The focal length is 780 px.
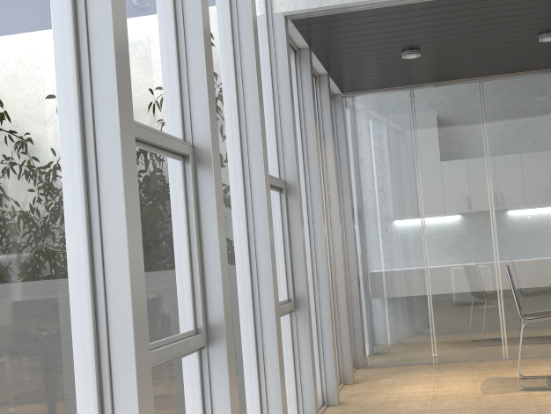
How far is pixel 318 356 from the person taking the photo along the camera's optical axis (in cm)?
579

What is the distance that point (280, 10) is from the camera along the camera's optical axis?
16.6 feet

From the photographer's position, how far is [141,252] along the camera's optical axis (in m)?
2.38

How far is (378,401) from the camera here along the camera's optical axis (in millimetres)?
5798

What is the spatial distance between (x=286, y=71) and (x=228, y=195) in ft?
4.94

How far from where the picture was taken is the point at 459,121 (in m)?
7.49

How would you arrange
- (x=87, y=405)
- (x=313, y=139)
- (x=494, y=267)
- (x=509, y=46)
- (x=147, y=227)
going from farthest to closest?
(x=494, y=267)
(x=509, y=46)
(x=313, y=139)
(x=147, y=227)
(x=87, y=405)

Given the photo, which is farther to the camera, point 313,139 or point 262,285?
point 313,139

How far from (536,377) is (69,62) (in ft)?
16.6

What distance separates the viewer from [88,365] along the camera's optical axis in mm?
2228

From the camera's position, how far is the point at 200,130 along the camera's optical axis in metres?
3.22

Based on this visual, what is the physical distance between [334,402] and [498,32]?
3.05m

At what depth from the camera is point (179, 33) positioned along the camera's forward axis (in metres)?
3.25

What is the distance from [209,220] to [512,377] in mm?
4051

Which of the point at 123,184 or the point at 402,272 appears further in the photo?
the point at 402,272

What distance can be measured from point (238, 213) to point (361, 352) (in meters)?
3.99

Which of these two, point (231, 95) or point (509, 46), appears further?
point (509, 46)

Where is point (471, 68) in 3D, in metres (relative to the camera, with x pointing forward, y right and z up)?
(7.00, 1.77, 1.25)

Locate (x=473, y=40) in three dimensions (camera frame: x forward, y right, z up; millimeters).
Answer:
(6047, 1546, 1299)

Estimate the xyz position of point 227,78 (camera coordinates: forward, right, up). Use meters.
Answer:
(4.00, -0.24, 0.65)

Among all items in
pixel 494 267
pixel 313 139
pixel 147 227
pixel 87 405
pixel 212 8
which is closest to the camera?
pixel 87 405

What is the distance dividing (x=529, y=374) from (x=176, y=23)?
4.54 metres

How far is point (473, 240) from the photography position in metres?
7.41
